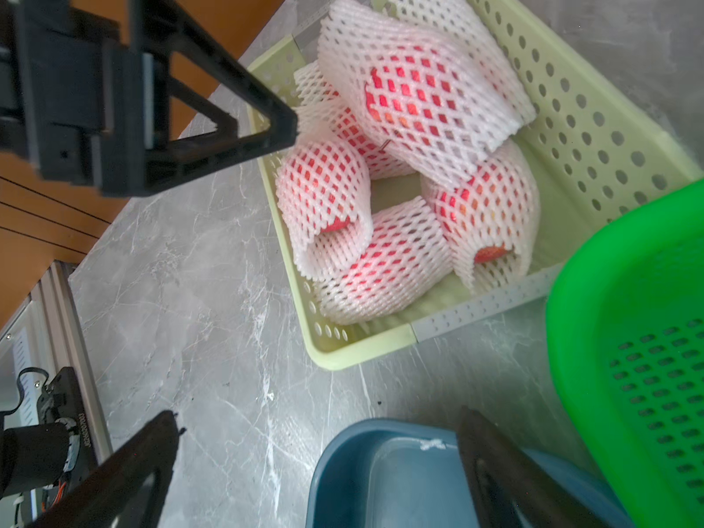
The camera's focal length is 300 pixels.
the spot at pixel x=123, y=386 depth from viewpoint - 34.0 cm
the blue tray at x=361, y=480 range from camera - 22.6 cm
farther from lens, the spot at pixel x=270, y=260 or the yellow basket at x=361, y=351 - the spot at pixel x=270, y=260
the spot at pixel x=415, y=153 vs the spot at pixel x=56, y=493 farther - the spot at pixel x=56, y=493
